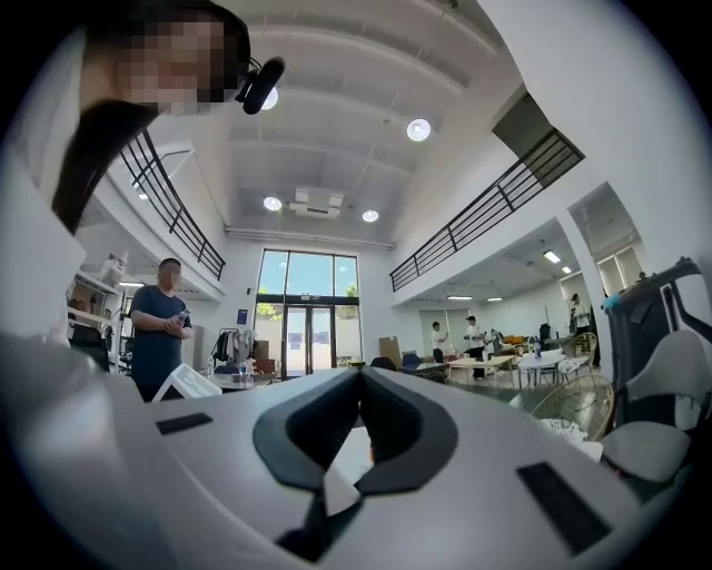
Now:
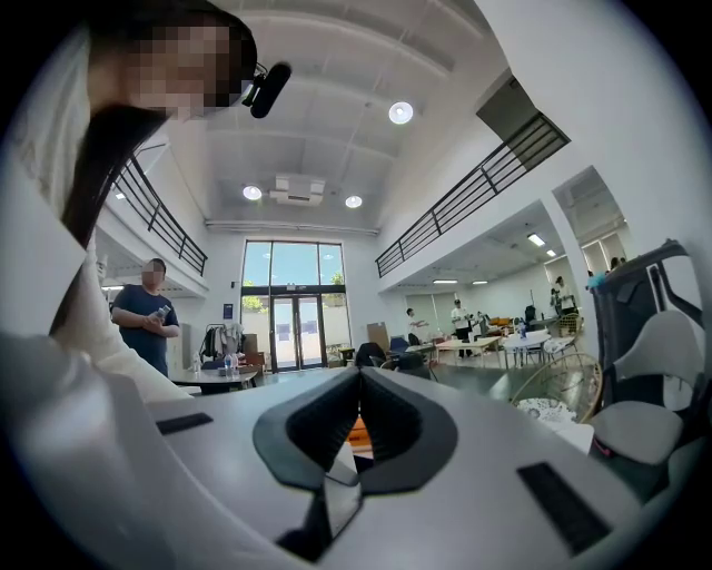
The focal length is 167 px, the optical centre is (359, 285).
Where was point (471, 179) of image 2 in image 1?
[487, 196]
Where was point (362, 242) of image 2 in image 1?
[377, 255]
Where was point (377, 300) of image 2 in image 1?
[390, 313]
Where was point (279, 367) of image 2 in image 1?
[289, 376]
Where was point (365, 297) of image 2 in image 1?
[378, 311]
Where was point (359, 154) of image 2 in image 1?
[377, 169]
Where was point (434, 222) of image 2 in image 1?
[450, 238]
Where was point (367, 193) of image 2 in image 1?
[384, 207]
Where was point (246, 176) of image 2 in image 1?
[267, 186]
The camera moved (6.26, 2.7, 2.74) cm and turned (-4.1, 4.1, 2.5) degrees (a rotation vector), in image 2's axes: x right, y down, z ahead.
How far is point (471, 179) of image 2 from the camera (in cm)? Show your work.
In image 1: (487, 196)
Lens distortion: too large to triangulate
Depth ≈ 261.1 cm
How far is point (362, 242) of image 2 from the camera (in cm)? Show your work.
In image 1: (377, 255)
Lens distortion: small
With the camera's turn undone = (377, 255) rotated by (4.1, -4.1, -2.5) degrees = (364, 242)
Disparity in x = 364 - 362 = 2 px, too small to triangulate
Depth ≈ 603.3 cm
